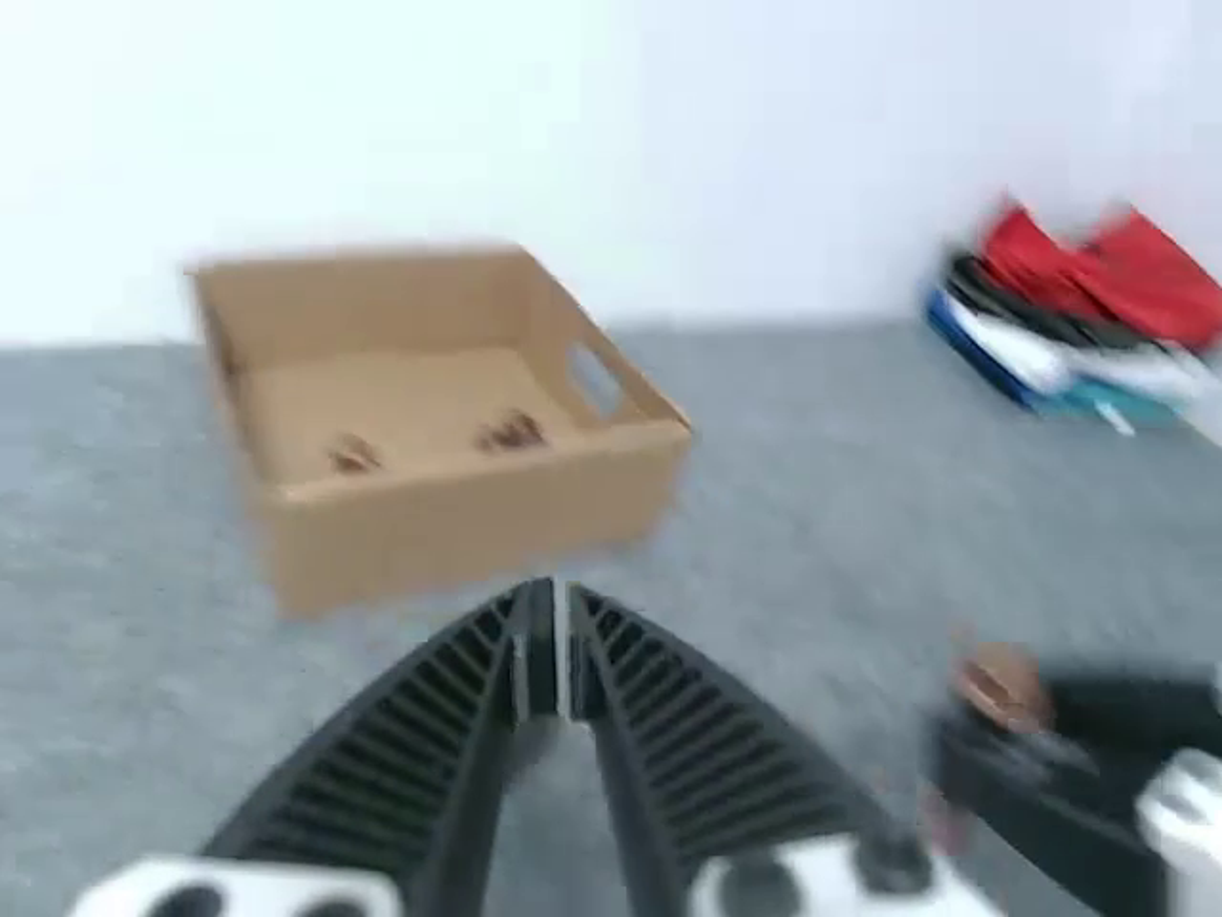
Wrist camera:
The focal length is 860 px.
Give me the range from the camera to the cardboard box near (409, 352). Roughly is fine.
53 centimetres.
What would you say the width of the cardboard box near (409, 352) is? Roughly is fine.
20 centimetres.
